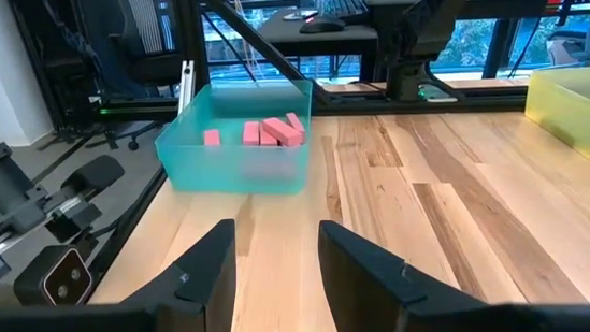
> How far is it from the fingertips to the pink block near (x=275, y=127), in cm? Roughly is fine. Number only.
42
